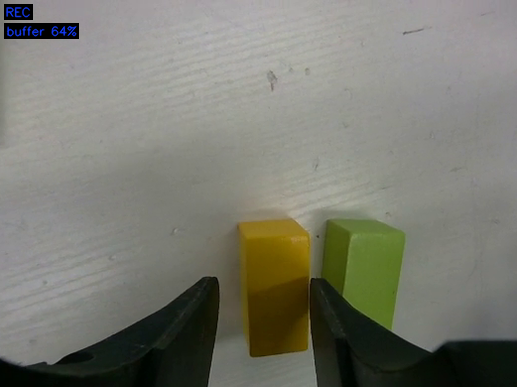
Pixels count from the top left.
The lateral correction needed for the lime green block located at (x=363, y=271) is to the right.
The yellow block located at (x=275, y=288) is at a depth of 5 in.
